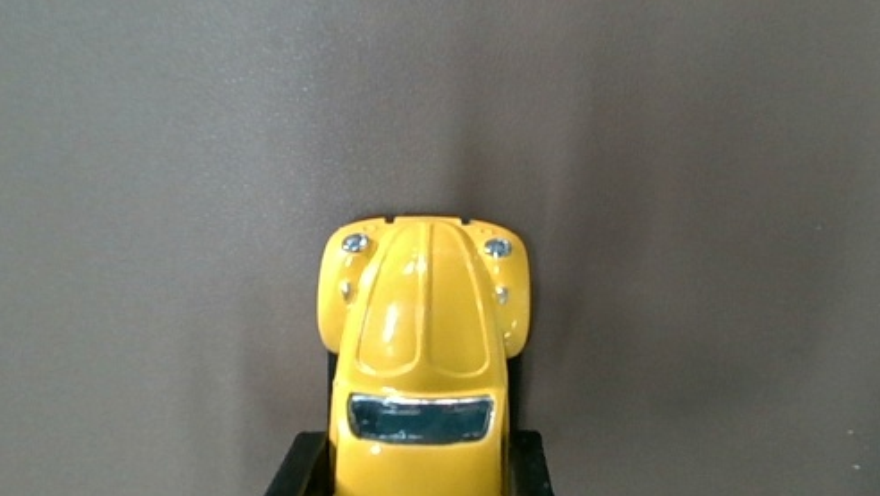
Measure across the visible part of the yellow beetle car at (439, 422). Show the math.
True size ≈ 3.6 cm
Edges: (330, 422), (508, 422)
Size in pixels = 508 - 330 = 178 px
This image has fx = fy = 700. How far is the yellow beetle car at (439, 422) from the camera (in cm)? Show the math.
Distance = focal length · true size / size in pixels = 700 · 3.6 / 178 = 14.2 cm
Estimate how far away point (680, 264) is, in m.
0.17
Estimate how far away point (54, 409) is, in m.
0.17
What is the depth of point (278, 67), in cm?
16.2
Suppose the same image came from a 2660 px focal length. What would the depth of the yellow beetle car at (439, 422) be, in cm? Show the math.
Distance = focal length · true size / size in pixels = 2660 · 3.6 / 178 = 53.8 cm
